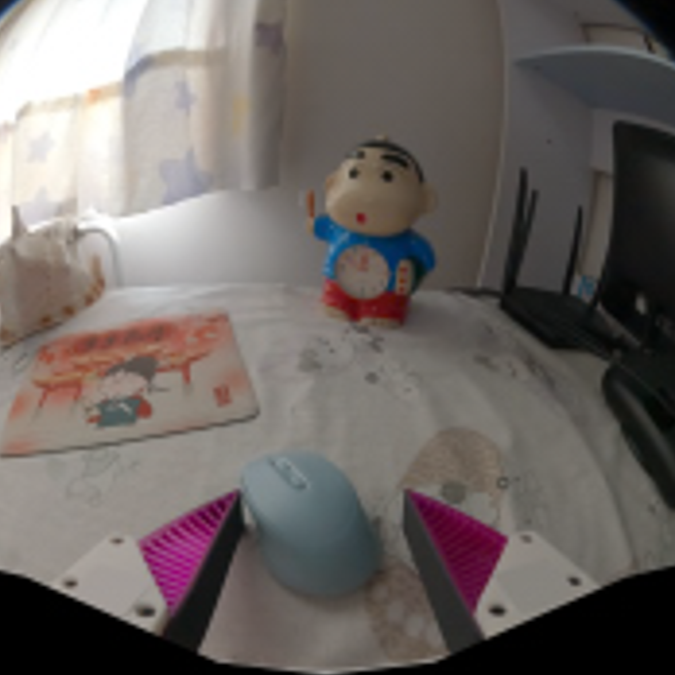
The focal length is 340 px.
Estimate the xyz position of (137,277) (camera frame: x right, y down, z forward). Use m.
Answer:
(-0.474, -0.154, 0.704)

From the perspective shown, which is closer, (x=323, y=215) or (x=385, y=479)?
(x=385, y=479)

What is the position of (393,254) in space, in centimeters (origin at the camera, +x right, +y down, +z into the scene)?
(6.2, -9.2, 36.3)

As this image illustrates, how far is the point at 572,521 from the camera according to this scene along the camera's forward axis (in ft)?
0.586

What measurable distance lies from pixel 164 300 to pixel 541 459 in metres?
0.482

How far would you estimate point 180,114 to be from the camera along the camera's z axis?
1.503 ft

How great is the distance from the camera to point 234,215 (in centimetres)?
66.4

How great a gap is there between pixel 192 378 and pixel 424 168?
60.0 centimetres

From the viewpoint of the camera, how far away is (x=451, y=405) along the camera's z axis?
0.291 m

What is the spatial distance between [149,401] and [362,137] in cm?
60.9

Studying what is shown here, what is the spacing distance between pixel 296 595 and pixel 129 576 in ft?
0.359

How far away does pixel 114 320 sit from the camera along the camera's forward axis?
1.236 ft

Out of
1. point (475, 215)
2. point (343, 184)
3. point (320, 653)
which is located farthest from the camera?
point (475, 215)

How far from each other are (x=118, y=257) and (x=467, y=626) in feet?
2.662

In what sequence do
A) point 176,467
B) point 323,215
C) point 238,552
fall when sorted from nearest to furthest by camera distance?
point 238,552
point 176,467
point 323,215

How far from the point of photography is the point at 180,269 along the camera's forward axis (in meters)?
0.709

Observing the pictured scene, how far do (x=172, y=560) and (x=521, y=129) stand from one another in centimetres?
82.1

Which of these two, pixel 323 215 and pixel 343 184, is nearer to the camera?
pixel 343 184

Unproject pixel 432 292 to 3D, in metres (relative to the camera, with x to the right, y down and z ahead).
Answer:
(0.149, -0.072, 0.519)

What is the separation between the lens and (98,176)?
1.596ft

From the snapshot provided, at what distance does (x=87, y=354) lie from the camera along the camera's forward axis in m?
0.304

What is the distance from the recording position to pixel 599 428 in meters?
0.269
